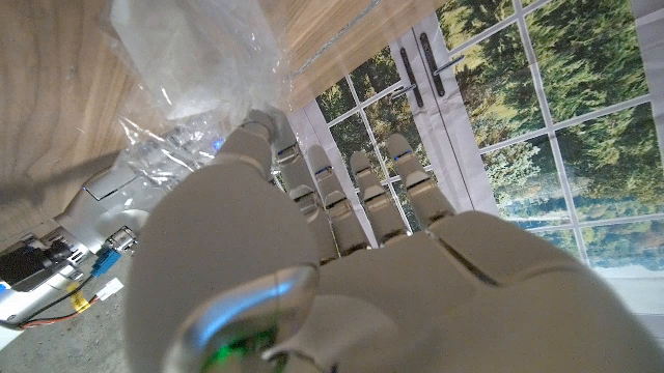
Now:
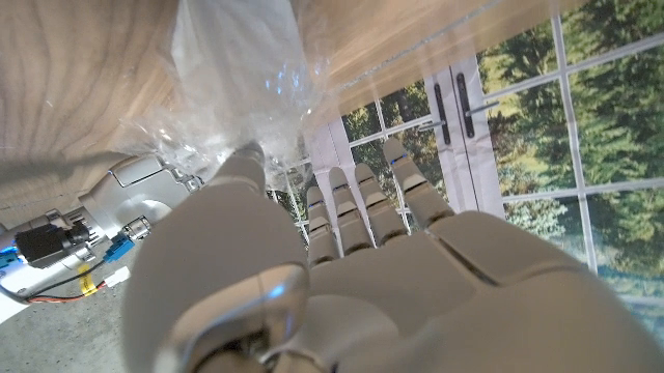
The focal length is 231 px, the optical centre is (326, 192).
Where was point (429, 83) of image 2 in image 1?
[394, 48]
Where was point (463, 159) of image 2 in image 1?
[437, 118]
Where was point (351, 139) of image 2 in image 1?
[328, 119]
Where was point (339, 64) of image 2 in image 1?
[293, 39]
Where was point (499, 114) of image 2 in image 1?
[465, 68]
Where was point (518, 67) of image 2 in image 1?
[477, 17]
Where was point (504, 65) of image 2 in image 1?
[464, 18]
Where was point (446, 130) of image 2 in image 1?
[417, 92]
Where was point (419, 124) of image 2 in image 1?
[391, 92]
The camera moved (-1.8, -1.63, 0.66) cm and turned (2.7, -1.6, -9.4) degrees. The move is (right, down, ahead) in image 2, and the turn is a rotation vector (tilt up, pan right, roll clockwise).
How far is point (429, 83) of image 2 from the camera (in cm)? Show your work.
In image 1: (394, 48)
Lens distortion: small, but non-square pixels can throw off triangulation
Depth ≈ 51.4 cm
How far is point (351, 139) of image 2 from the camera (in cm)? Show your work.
In image 1: (328, 119)
Lens distortion: small
With the camera's turn undone = (328, 119) rotated by (-2.7, 1.6, 9.4) degrees = (345, 132)
Parallax in y = 132 - 139 = -7 px, too small to triangulate
Depth ≈ 66.4 cm
